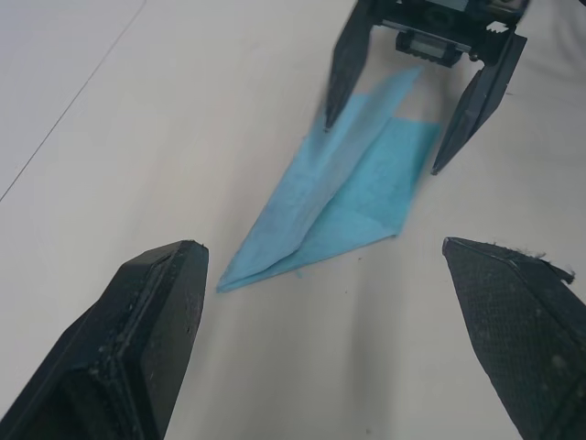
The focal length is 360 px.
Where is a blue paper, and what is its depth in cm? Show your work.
Location: (341, 199)
Edges: (291, 163), (400, 229)
Size in pixels = sqrt((400 - 291)^2 + (229 - 163)^2) = 127 px
True size: about 7.2 cm
Depth = focal length * true size / size in pixels = 360 * 7.2 / 127 = 20.4 cm
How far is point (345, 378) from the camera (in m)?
0.161
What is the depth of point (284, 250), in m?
0.189
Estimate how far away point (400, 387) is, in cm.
15.7
